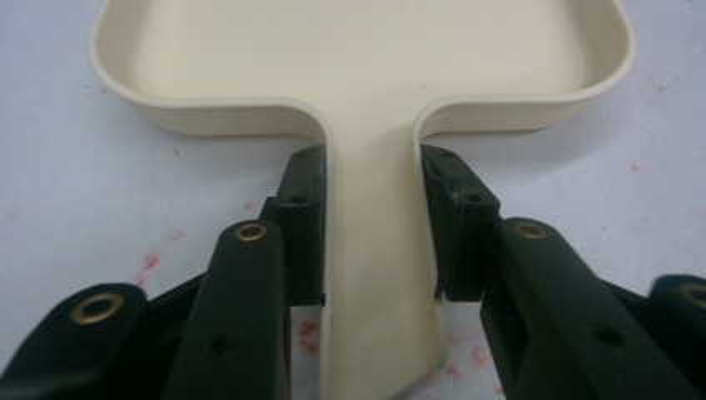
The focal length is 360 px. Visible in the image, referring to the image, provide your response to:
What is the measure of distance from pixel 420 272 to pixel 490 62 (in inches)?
3.18

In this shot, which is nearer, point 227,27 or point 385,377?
point 385,377

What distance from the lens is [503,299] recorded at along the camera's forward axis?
0.221ft

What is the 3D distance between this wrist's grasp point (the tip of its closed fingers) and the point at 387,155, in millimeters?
11

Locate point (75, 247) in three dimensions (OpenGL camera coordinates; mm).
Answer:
(-86, -15, -112)

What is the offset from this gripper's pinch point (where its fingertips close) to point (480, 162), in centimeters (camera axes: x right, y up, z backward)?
(3.7, 0.8, -1.1)

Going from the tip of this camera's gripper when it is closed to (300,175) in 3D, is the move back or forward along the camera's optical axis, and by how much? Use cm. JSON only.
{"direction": "back", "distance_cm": 2.3}

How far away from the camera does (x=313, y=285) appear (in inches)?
3.02

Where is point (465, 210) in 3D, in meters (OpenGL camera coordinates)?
(0.022, -0.002, -0.072)

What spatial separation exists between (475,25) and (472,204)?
9.5 cm

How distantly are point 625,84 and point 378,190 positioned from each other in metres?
0.106

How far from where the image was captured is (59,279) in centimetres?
10.8

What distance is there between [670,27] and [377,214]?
14.7 centimetres

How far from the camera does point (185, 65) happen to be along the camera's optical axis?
128mm

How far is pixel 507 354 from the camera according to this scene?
0.218 feet

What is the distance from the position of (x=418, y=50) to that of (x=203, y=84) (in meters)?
0.077

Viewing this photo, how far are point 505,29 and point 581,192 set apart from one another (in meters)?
0.066

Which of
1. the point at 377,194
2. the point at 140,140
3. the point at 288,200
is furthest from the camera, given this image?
the point at 140,140

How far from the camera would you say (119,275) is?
0.108 m

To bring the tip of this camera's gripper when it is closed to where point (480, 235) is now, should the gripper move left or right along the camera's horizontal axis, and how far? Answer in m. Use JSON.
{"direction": "right", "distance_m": 0.021}

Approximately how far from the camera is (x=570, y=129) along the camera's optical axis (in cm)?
12.7

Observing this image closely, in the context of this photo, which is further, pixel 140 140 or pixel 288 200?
pixel 140 140

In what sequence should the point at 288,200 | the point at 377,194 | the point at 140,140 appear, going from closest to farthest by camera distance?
the point at 288,200, the point at 377,194, the point at 140,140

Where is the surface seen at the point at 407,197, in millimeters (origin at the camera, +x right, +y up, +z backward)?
(16, 1, -105)

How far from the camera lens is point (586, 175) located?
0.393ft

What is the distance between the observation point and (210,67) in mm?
128
